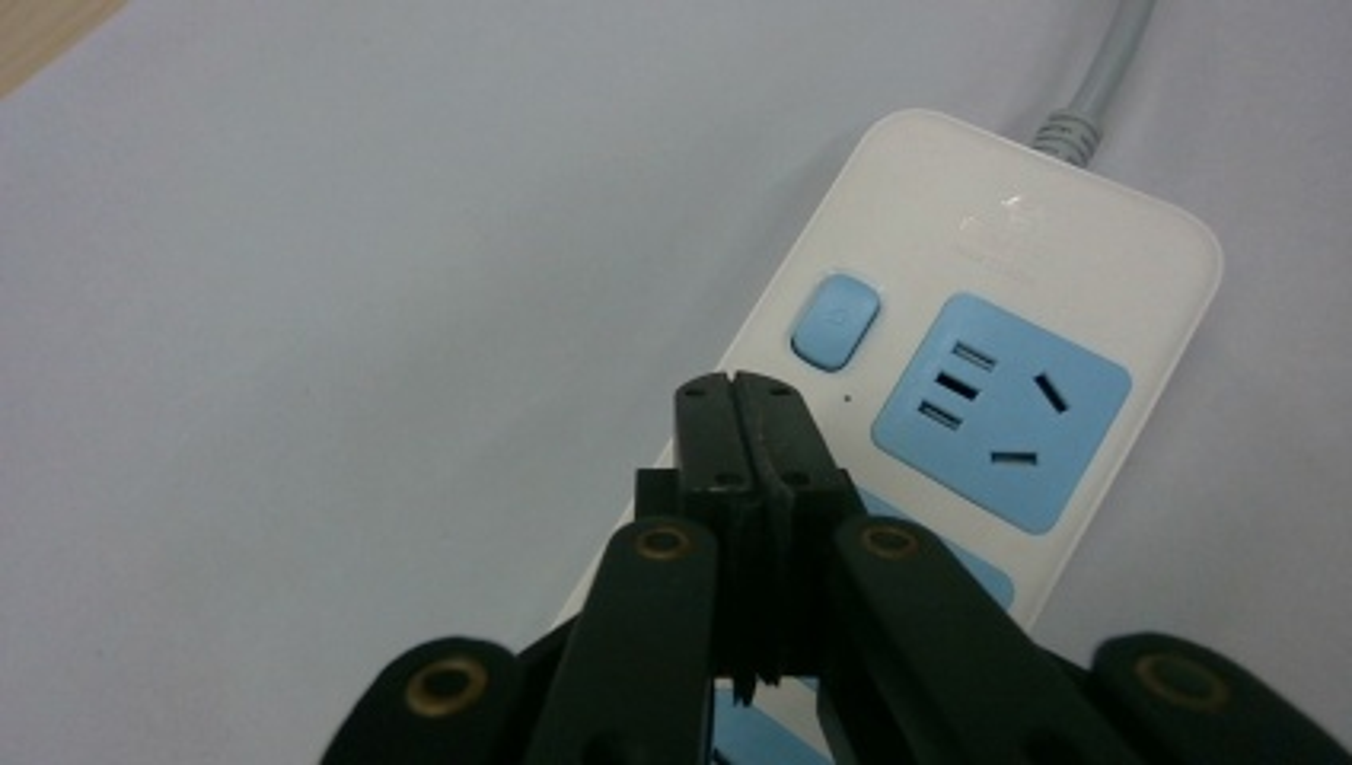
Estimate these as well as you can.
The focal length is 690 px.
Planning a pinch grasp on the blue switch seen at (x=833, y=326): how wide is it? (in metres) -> around 0.012 m
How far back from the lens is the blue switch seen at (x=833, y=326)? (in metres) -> around 0.133 m
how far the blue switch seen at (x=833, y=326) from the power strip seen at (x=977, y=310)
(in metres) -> around 0.027 m
